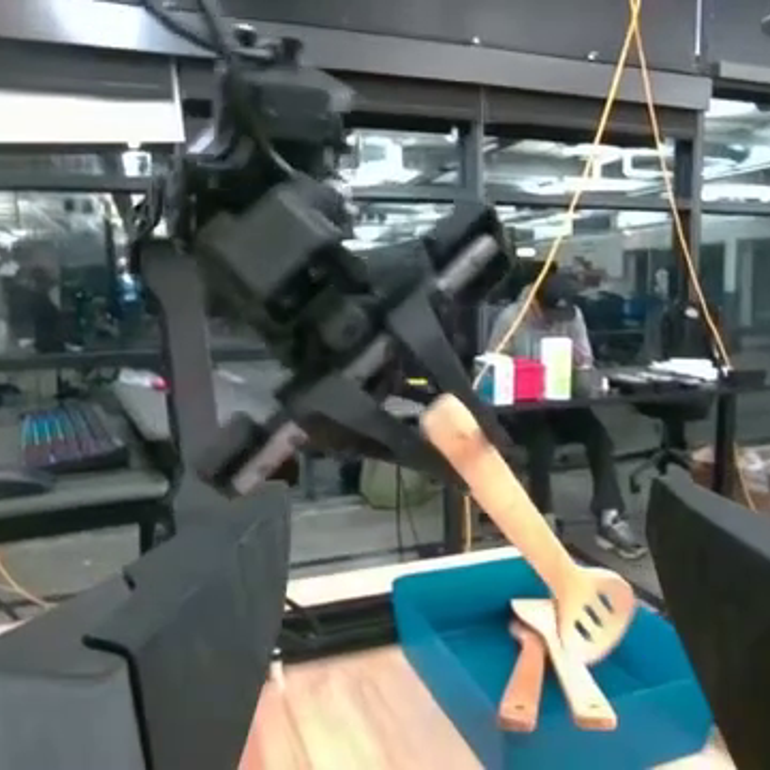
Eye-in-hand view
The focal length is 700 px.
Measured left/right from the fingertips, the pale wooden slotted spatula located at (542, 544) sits 3.9 centimeters to the right.
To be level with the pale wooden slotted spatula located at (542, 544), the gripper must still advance 14.0 centimeters.
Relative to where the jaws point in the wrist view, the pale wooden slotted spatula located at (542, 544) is 10.1 centimeters down.
